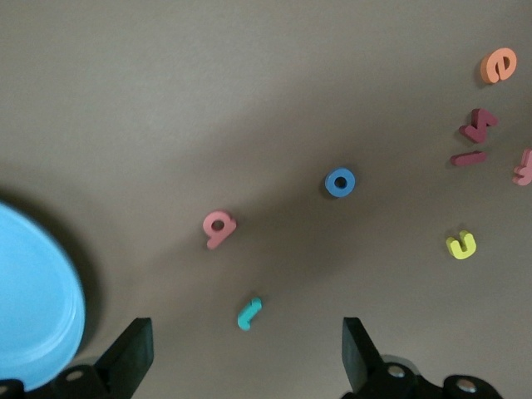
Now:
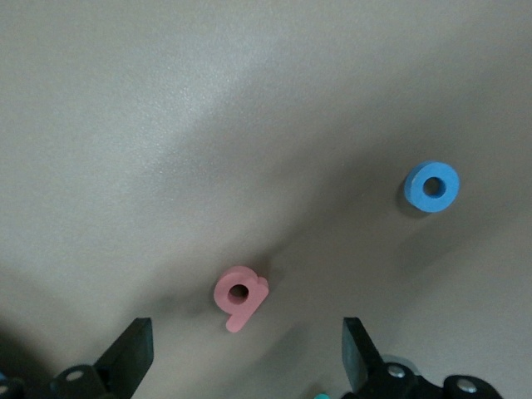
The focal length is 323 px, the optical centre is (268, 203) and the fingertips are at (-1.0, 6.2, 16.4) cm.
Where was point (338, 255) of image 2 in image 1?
[282, 213]
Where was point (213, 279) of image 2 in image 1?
[203, 215]
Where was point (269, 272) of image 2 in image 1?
[238, 215]
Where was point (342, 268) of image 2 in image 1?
[283, 221]
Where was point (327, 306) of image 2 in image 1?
[273, 244]
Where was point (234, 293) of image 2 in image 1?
[215, 224]
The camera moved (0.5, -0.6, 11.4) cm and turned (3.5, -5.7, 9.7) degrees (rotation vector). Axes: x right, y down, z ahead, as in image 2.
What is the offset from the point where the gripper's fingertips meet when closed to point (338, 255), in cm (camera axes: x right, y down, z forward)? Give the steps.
Same point in image 1: (282, 213)
Lens distortion: small
Without the rotation = (282, 213) rotated by (-3.5, 5.7, -9.7) degrees = (318, 228)
Parallax in y = 228 - 255 = -27 px
Pixels from centre = 228 - 203 = 25 px
Depth = (focal length * move down - pixels from centre * move ahead) / parallax = (323 * (-0.6) - 25 * 11.4) / (-27) = (-193.8 - 285) / (-27) = -478.8 / (-27) = 17.7 cm
Right of the camera = (x - centre x) * depth / focal length = (338 - 268) * 17.7 / 323 = 3.8 cm
Down from the camera = (y - centre y) * depth / focal length = (255 - 203) * 17.7 / 323 = 2.8 cm
Offset = (right, down, depth) - fingertips = (3.8, 2.8, 17.7) - (-1.0, 6.2, 16.4) = (4.8, -3.4, 1.3) cm
Would the fingertips close on that exact spot? no
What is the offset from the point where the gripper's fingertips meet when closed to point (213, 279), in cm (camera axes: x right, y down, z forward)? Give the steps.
Same point in image 1: (203, 215)
Lens distortion: small
Without the rotation = (203, 215) rotated by (-3.5, 5.7, -9.7) degrees = (240, 242)
Parallax in y = 242 - 279 = -37 px
Pixels from centre = 242 - 203 = 39 px
Depth = (focal length * move down - pixels from centre * move ahead) / parallax = (323 * (-0.6) - 39 * 11.4) / (-37) = (-193.8 - 444.6) / (-37) = -638.4 / (-37) = 17.3 cm
Right of the camera = (x - centre x) * depth / focal length = (213 - 268) * 17.3 / 323 = -2.9 cm
Down from the camera = (y - centre y) * depth / focal length = (279 - 203) * 17.3 / 323 = 4.1 cm
Offset = (right, down, depth) - fingertips = (-2.9, 4.1, 17.3) - (-1.0, 6.2, 16.4) = (-1.9, -2.1, 0.9) cm
Would the fingertips close on that exact spot? no
